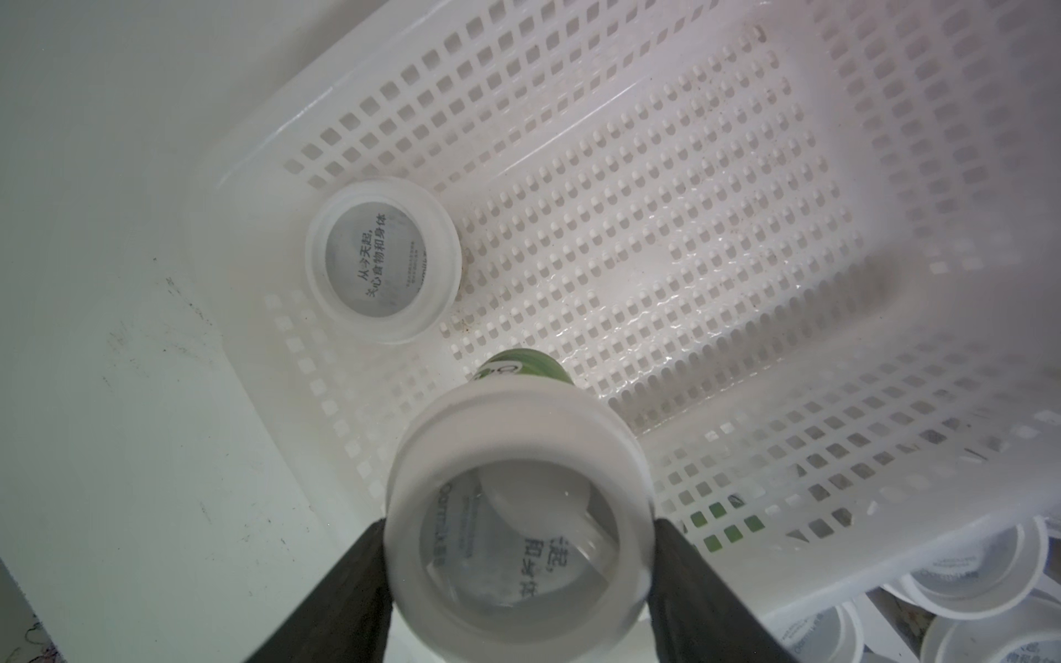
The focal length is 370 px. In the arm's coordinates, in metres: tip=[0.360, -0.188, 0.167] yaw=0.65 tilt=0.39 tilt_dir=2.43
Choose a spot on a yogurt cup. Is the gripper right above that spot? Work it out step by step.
Yogurt cup: at (569, 556)
Where the gripper would land: (524, 536)
Gap right in the image ≈ 0.011 m
Gap up in the image ≈ 0.000 m
Image right, in the arm's axes = (cos(yaw), sin(yaw)) = (cos(0.65), sin(0.65)) = (0.796, 0.605)
Image up, in the arm's axes = (-sin(yaw), cos(yaw)) = (-0.605, 0.796)
Move = gap right × image right + gap up × image up = 0.011 × (0.796, 0.605) + 0.000 × (-0.605, 0.796) = (0.009, 0.007) m
New position = tip + move = (0.360, -0.188) + (0.009, 0.007) = (0.369, -0.181) m
Distance to move = √(0.009² + 0.007²) = 0.011 m
Lined up (within 0.02 m)? 0.011 < 0.02, so yes
